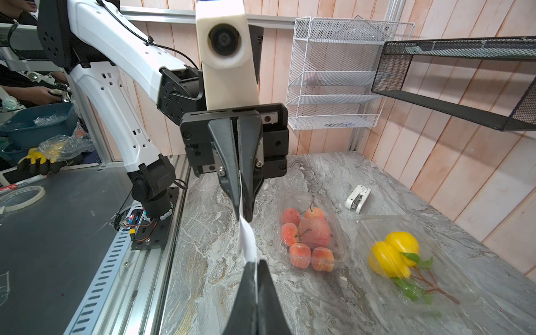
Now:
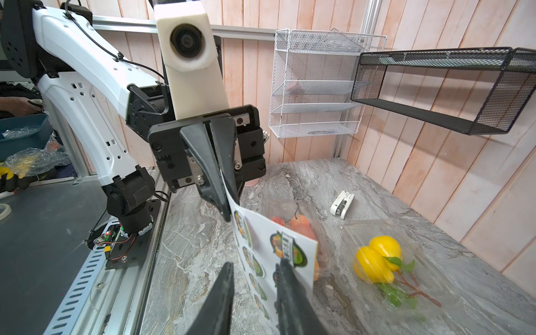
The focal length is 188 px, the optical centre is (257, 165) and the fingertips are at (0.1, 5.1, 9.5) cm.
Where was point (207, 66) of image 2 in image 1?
[240, 65]
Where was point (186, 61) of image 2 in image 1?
[222, 59]
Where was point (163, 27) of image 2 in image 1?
[202, 26]
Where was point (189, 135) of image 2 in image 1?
[216, 130]
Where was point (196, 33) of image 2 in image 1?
[233, 32]
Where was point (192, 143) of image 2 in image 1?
[217, 138]
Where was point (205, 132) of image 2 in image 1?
[231, 129]
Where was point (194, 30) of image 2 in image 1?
[232, 30]
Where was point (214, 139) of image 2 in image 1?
[239, 137]
